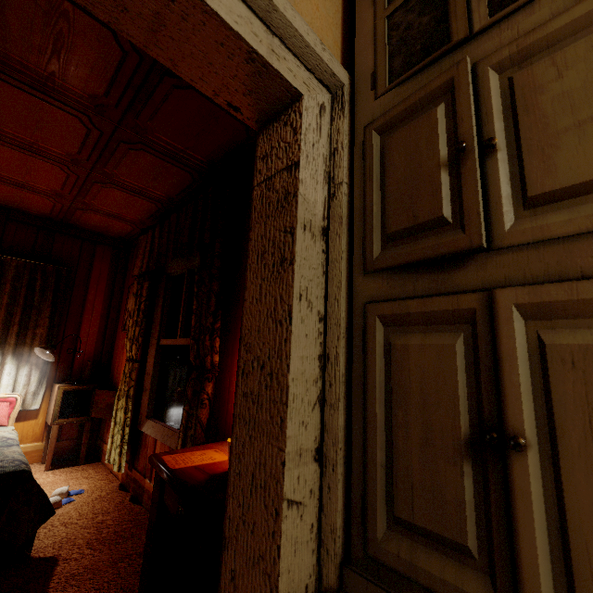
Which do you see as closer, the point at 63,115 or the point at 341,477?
the point at 341,477

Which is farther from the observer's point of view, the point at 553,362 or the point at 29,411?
the point at 29,411

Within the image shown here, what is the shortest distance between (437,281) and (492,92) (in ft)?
1.46

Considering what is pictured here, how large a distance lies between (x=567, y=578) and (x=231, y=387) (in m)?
1.80

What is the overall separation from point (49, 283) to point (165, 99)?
299 cm

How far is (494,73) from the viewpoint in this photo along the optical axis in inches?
27.0

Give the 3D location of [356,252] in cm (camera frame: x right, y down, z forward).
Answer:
(18, -13, 87)

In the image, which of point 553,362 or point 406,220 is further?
point 406,220

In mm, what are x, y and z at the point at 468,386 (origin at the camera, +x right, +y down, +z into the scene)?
(356, 187, 614)

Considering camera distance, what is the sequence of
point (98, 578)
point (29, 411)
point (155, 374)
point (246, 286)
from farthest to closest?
point (29, 411) > point (155, 374) > point (98, 578) > point (246, 286)

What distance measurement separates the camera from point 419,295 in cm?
72

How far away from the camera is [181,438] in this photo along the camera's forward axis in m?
2.03

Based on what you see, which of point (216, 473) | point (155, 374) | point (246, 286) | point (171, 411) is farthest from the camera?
point (155, 374)

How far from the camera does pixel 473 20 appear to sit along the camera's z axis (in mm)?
733

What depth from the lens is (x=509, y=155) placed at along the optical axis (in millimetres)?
640

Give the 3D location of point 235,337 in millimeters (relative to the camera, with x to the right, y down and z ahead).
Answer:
(-428, 291, 2092)

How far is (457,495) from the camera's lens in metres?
0.58

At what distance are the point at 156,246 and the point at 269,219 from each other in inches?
97.5

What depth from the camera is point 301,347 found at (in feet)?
2.52

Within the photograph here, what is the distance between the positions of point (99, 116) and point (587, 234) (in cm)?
269

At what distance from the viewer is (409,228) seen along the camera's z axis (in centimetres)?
74

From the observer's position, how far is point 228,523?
79 centimetres

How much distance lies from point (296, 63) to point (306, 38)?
7 centimetres
